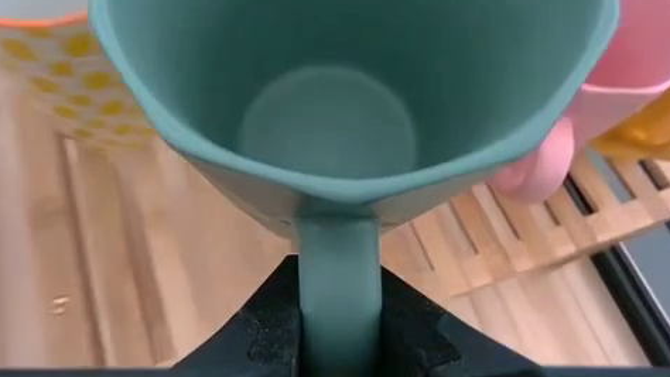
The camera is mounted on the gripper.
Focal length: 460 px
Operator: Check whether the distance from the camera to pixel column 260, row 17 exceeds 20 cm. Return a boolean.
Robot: False
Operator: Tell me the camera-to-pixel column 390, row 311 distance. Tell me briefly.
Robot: Roughly 7.8 cm from the viewpoint.
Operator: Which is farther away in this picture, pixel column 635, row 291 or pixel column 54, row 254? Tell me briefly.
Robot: Pixel column 635, row 291 is further away.
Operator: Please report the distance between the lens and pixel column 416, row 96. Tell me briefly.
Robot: Somewhere near 13.5 cm.
